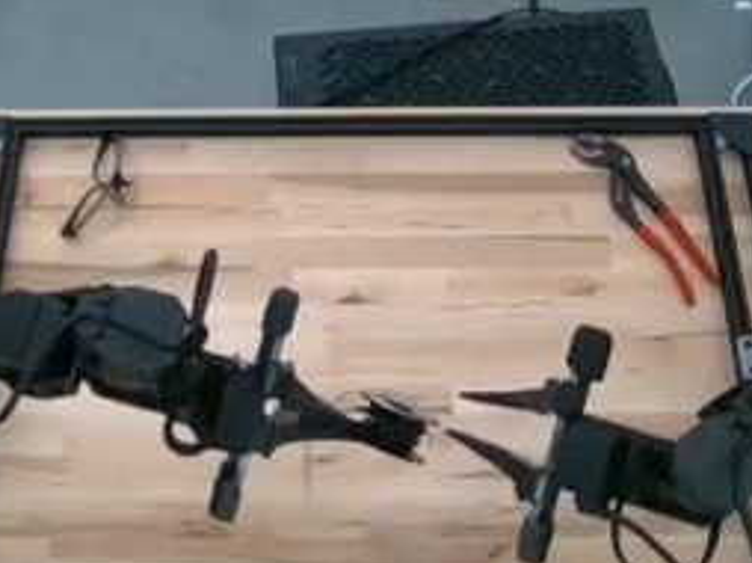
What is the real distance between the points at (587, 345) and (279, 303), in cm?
23.2
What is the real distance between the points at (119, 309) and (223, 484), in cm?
16.5
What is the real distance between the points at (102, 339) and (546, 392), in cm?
32.8
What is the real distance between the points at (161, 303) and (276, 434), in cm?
14.4
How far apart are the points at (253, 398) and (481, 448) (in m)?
0.187
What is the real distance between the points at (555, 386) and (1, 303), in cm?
41.7
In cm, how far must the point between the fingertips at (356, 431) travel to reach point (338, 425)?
1.8
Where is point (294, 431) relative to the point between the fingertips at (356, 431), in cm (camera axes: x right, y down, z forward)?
-4.8, -0.3, -1.7
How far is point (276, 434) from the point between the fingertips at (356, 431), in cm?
6.8
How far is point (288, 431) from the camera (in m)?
0.728
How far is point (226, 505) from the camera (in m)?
0.717
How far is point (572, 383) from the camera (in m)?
0.724
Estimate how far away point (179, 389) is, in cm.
70.7
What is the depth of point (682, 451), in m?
0.641
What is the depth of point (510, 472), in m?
0.717
